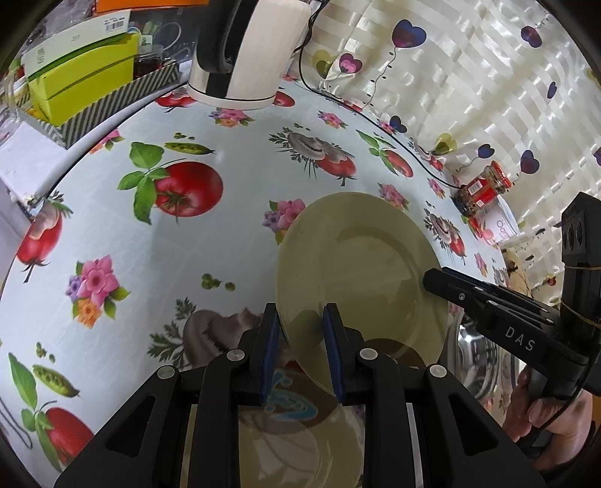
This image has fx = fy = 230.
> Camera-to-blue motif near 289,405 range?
Roughly 4.8 inches.
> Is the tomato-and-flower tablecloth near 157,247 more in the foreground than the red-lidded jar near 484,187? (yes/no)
Yes.
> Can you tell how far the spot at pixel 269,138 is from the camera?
Roughly 10.1 inches.
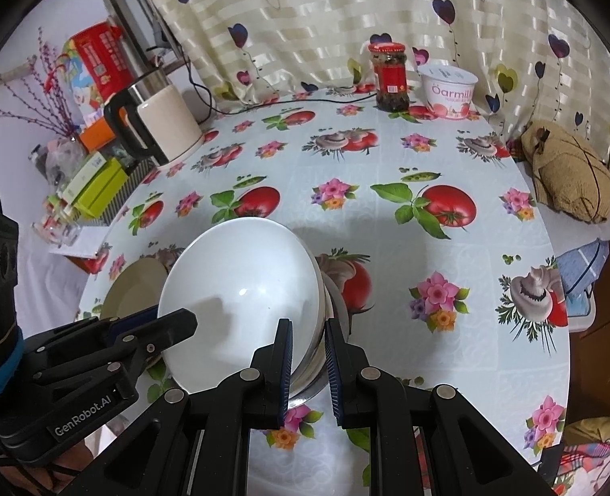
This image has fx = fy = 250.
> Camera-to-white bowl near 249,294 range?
Roughly 6.8 inches.
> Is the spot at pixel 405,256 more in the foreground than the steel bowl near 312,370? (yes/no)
No.
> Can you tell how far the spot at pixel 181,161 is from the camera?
Roughly 19.5 inches.
